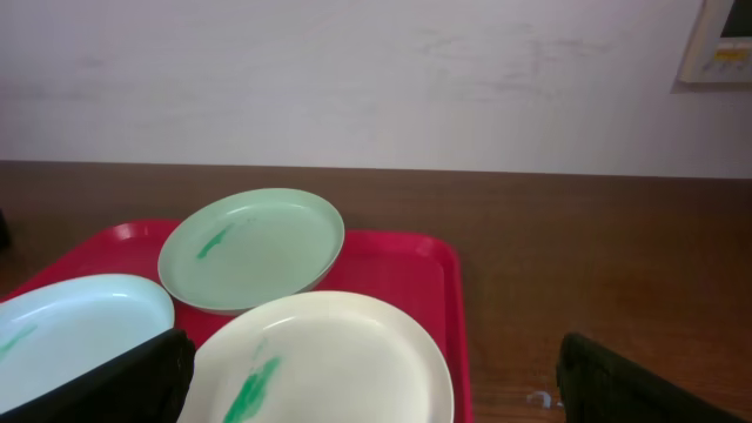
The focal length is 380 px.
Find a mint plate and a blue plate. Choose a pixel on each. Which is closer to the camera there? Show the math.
Mint plate: pixel (250, 249), depth ≈ 41.4 cm
Blue plate: pixel (71, 335), depth ≈ 32.3 cm
Comparison: 32.3 < 41.4
Closer to the camera: blue plate
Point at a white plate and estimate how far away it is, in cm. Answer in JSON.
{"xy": [323, 360], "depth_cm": 29.4}
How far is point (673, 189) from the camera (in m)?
0.53
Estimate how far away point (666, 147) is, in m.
0.55
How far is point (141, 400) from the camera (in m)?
0.08
